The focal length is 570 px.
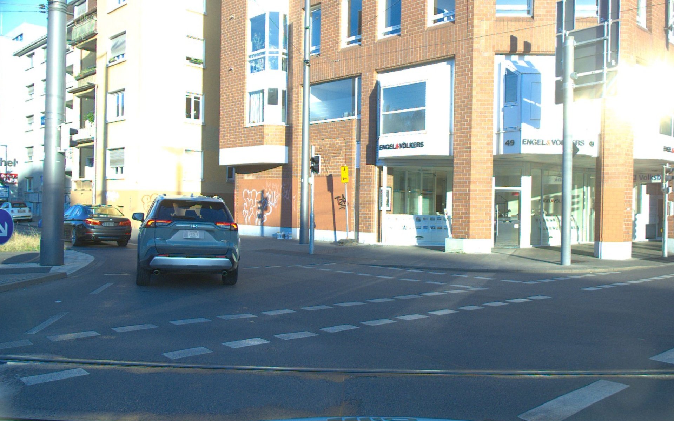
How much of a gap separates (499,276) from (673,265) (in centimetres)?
729

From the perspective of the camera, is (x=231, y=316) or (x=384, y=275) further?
(x=384, y=275)

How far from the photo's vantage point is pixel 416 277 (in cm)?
1282

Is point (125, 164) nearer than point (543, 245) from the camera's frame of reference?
No

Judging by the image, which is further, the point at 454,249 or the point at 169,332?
the point at 454,249

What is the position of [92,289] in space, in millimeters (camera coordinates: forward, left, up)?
(9597, 4239, -1332)

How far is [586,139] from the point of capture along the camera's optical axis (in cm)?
1855

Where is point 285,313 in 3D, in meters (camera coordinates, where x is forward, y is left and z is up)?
(7.98, 0.80, -1.43)

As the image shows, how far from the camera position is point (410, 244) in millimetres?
21564

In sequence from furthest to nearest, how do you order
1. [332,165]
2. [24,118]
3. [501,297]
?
[24,118] → [332,165] → [501,297]

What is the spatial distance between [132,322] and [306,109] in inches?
660

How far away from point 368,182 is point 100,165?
71.3 ft

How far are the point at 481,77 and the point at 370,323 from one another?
45.1ft

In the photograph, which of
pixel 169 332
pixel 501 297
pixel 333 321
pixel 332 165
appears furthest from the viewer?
pixel 332 165

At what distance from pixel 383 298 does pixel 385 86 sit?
12995mm

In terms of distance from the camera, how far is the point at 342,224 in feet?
76.5

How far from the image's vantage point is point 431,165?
72.8 ft

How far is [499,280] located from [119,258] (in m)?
10.0

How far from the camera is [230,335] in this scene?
21.2 feet

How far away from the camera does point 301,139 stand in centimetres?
2534

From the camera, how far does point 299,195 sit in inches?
996

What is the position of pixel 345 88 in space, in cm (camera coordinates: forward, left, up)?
(2592, -16, 518)

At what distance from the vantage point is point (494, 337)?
658cm
